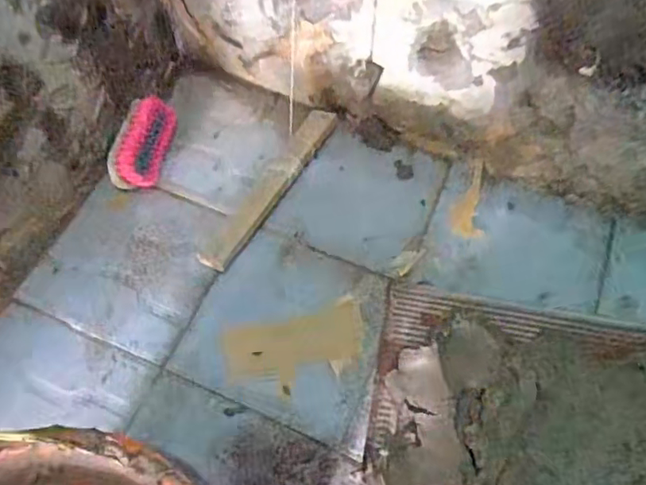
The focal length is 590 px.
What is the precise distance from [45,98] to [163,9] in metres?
0.23

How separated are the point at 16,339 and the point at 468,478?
1.586 ft

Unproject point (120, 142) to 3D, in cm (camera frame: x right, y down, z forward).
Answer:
(-24.5, -12.1, 69.9)

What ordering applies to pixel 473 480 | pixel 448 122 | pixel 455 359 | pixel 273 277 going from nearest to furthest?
pixel 473 480 < pixel 455 359 < pixel 273 277 < pixel 448 122

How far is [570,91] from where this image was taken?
62.8cm

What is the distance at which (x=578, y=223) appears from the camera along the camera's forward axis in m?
0.72

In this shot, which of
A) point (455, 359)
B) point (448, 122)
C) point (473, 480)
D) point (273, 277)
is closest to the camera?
point (473, 480)

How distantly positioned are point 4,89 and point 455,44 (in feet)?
1.55

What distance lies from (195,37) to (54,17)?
0.24 meters

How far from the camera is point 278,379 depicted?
24.25 inches

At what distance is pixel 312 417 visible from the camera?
59.7cm

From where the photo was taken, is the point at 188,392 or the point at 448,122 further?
the point at 448,122

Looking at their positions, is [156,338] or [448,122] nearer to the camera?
[156,338]

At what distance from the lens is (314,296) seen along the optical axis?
0.66m

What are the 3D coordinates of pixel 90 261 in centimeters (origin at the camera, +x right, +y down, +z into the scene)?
(-27.2, 2.2, 67.4)

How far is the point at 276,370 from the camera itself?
620mm

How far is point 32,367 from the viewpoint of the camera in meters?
0.61

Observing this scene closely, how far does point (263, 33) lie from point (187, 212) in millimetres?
258

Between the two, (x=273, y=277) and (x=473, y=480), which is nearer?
(x=473, y=480)

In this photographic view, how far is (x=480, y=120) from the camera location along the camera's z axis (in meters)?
0.71

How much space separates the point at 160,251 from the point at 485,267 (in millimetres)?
381

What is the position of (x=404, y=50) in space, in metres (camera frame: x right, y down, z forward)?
(0.094, -0.221, 0.686)

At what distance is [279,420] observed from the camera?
0.59 m
